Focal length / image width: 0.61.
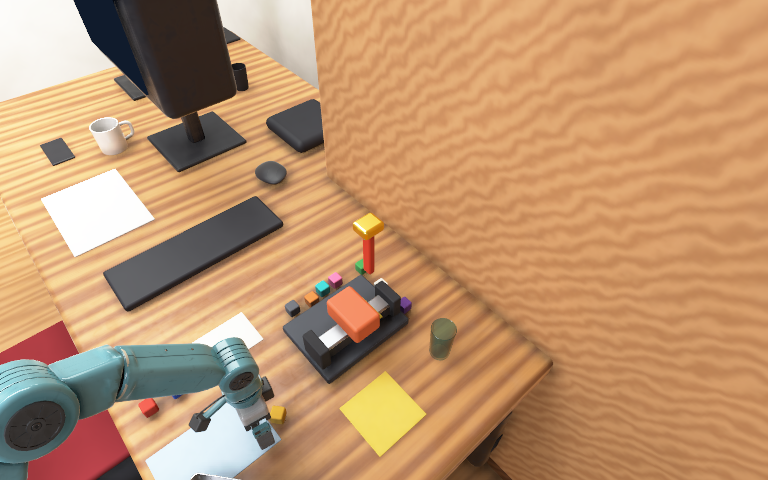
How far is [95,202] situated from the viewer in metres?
1.398

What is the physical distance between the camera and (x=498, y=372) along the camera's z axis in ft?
3.458

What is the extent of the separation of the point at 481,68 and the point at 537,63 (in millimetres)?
114

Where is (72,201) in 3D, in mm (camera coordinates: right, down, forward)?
(-920, -114, 1399)

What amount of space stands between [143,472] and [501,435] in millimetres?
991

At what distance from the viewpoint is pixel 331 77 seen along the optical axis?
3.949ft

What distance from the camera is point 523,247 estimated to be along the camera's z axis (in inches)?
38.11

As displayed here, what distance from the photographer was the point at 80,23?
8.560 feet

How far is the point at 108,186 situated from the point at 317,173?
634 mm

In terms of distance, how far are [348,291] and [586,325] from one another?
497 mm

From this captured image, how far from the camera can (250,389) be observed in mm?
805

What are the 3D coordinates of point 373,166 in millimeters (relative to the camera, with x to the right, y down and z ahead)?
(-28, -195, 1259)

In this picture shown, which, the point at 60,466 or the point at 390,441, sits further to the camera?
the point at 60,466

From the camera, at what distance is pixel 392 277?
48.46 inches

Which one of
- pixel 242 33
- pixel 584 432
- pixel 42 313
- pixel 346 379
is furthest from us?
pixel 242 33

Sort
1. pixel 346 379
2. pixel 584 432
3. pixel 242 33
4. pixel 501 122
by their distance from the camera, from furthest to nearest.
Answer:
pixel 242 33 → pixel 584 432 → pixel 346 379 → pixel 501 122

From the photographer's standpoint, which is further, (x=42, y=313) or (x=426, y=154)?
(x=42, y=313)

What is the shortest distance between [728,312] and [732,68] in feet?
1.168

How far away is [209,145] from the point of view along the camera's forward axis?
1.577 metres

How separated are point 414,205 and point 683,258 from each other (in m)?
0.625

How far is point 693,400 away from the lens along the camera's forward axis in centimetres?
82.8

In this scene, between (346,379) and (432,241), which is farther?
(432,241)

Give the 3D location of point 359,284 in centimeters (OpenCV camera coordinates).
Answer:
(-6.1, 11.1, 118.5)
